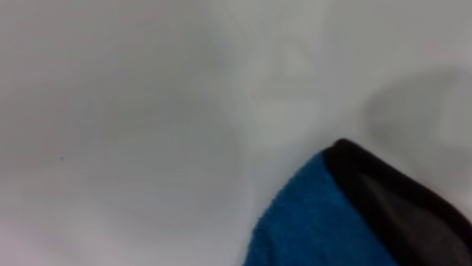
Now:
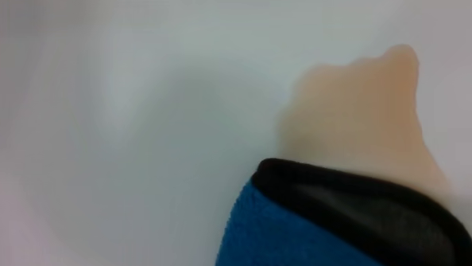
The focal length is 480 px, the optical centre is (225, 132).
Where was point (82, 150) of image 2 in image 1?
out of view
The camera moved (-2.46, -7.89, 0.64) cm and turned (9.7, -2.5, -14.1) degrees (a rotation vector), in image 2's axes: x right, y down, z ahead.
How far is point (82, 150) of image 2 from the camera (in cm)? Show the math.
Match in image 1: out of view, so can't triangulate
Depth ≈ 19.7 cm
